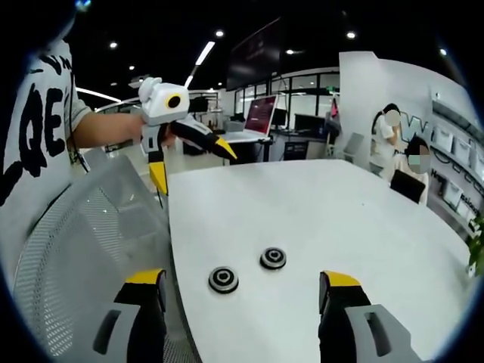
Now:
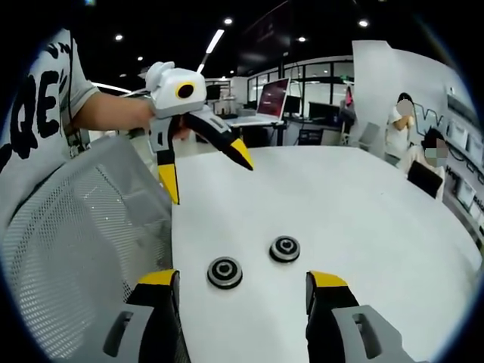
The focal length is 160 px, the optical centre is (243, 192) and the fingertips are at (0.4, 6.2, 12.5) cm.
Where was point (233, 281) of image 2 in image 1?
[231, 286]
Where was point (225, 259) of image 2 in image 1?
[224, 268]
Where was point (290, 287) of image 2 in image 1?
[280, 292]
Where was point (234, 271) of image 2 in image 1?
[231, 278]
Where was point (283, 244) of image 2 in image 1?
[272, 254]
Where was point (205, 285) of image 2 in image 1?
[207, 290]
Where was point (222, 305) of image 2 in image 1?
[223, 308]
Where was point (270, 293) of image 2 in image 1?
[262, 296]
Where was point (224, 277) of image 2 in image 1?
[223, 283]
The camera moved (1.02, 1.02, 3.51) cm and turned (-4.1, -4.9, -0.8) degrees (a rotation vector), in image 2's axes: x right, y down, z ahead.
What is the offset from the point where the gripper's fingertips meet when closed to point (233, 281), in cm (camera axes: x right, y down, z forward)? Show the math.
In image 1: (231, 286)
Lens distortion: too large to triangulate
Depth by eye ≈ 16.7 cm
Right of the camera ≈ -1.2 cm
Down from the camera ≈ 10.4 cm
From the fingertips = (right, down, depth) - fingertips = (-1.2, 10.4, 16.7) - (0.4, 6.2, 12.5) = (-1.6, 4.2, 4.2) cm
Would closing now pinch that exact spot? no
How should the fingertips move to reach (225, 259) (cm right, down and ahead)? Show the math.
In image 1: (224, 268)
Lens distortion: too large to triangulate
Depth by eye ≈ 19.6 cm
Right of the camera ≈ -2.3 cm
Down from the camera ≈ 8.7 cm
From the fingertips = (right, down, depth) - fingertips = (-2.3, 8.7, 19.6) - (0.4, 6.2, 12.5) = (-2.7, 2.5, 7.1) cm
Would closing now pinch that exact spot? no
